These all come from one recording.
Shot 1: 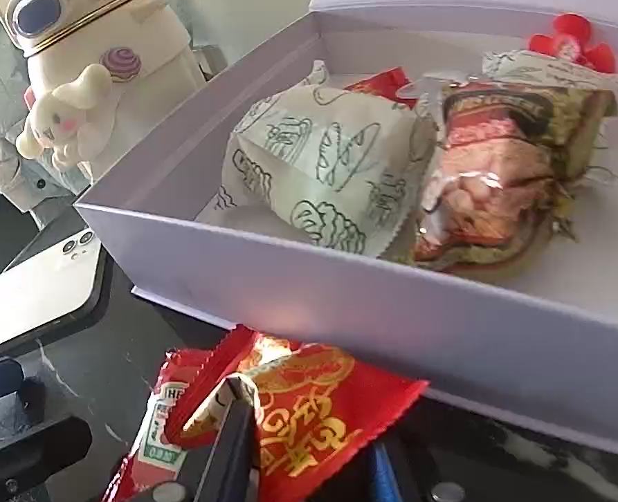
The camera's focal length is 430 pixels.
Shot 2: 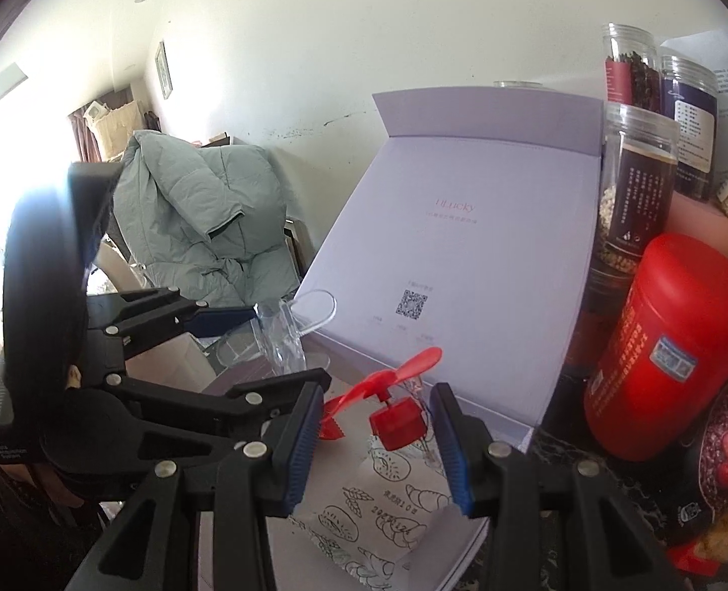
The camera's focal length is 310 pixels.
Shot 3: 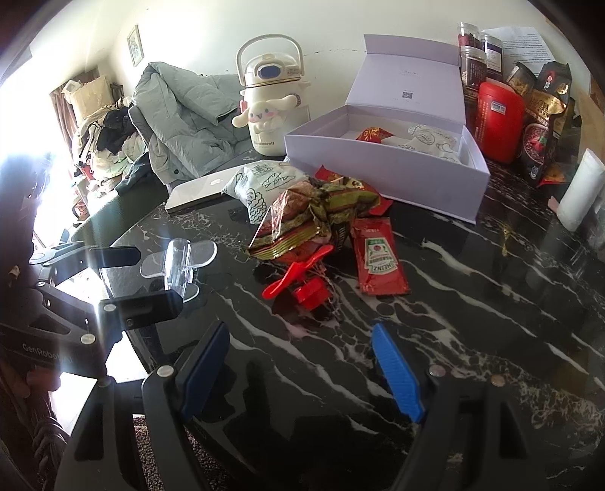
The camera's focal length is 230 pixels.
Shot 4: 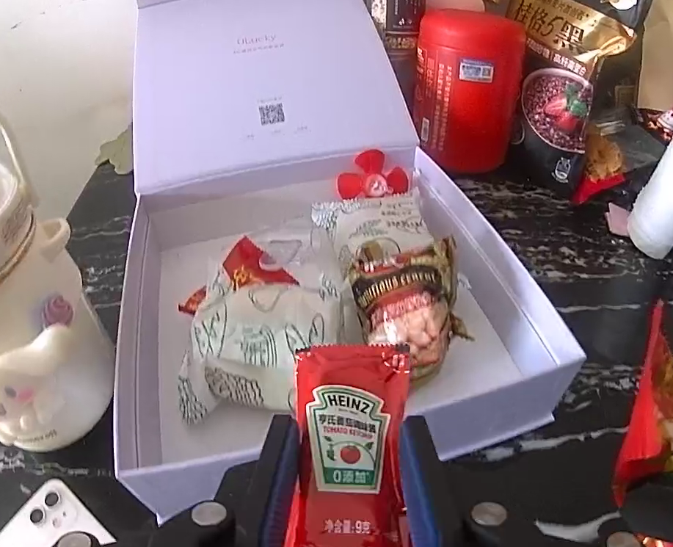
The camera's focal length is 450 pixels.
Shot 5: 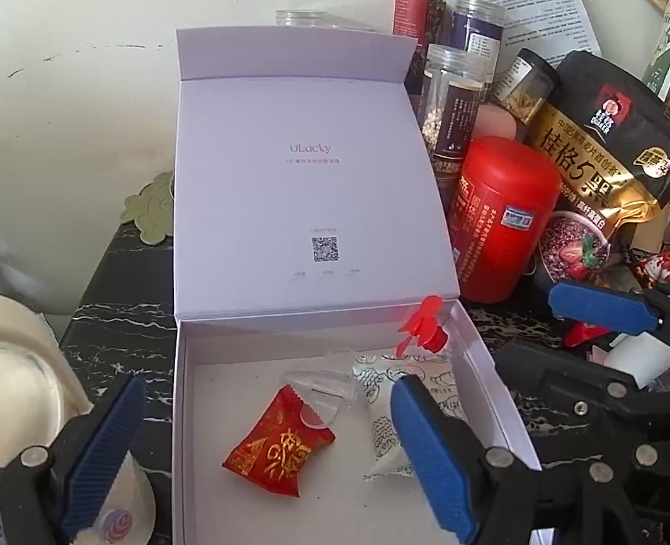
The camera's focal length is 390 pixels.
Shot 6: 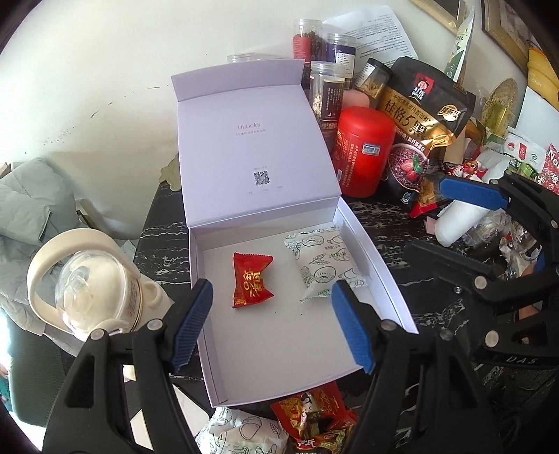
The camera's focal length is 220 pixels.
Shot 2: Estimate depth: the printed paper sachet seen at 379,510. 138 mm
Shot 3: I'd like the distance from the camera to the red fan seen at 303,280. 146 mm
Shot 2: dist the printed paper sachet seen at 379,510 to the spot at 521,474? 111 mm
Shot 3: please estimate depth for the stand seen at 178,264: 173 mm
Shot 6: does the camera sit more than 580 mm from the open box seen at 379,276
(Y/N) N
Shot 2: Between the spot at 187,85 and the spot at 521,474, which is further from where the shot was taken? the spot at 187,85
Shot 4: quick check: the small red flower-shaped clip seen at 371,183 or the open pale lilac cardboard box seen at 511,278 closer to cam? the open pale lilac cardboard box
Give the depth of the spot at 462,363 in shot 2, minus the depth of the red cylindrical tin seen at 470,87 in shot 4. -179 mm
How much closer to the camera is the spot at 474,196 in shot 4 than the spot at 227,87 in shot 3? 321 mm
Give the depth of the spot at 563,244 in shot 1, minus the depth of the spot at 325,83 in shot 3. -463 mm
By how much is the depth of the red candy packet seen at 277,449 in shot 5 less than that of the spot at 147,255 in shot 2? 384 mm
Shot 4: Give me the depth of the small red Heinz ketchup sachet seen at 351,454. 119 mm
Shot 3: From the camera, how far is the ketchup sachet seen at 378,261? 166 mm
